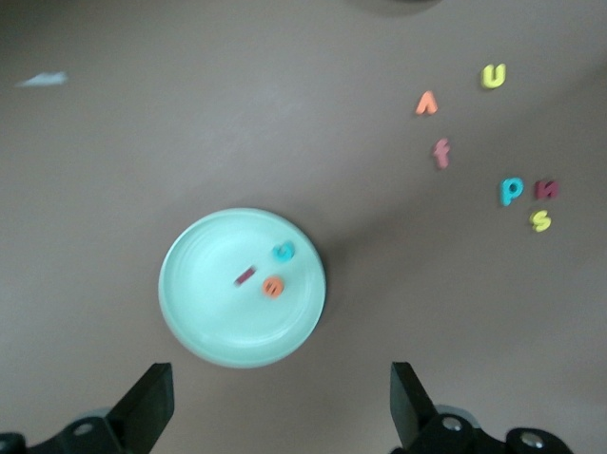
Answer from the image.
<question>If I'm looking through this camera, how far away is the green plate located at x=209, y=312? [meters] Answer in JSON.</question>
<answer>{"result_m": 0.462}</answer>
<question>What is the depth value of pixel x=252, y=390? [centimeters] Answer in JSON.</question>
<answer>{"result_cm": 49.2}</answer>
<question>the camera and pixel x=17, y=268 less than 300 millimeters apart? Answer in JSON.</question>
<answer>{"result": false}</answer>
